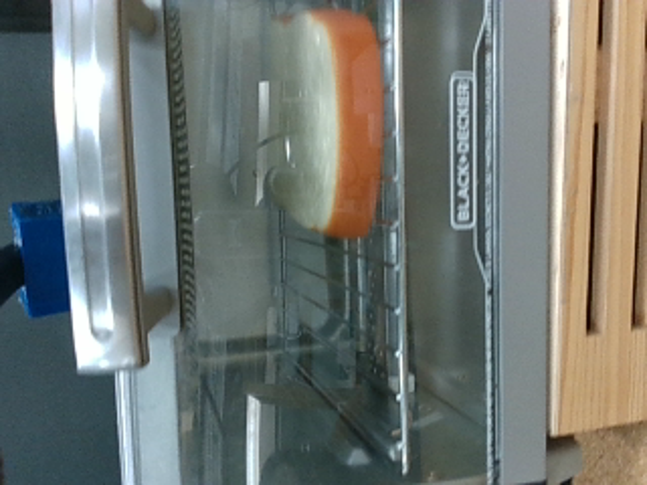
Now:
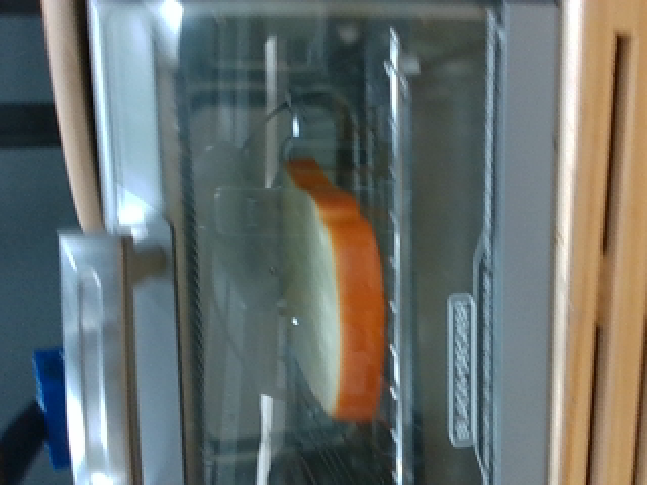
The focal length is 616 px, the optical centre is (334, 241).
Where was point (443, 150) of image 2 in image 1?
out of view
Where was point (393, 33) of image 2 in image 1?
out of view
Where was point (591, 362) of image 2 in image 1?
[592, 157]
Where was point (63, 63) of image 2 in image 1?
out of view
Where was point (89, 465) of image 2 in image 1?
[84, 189]
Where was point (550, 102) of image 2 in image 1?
out of view
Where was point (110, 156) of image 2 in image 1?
out of view
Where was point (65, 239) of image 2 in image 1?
out of view
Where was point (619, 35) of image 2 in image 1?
out of view
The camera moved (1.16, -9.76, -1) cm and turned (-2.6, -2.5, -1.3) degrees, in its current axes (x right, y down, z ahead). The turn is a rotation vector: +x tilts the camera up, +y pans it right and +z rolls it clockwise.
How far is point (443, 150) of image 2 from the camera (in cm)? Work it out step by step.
In image 1: out of view, so can't triangulate
Depth by eye ≈ 25.5 cm
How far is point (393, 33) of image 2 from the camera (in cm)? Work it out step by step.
In image 1: out of view, so can't triangulate
Depth by eye ≈ 24.3 cm
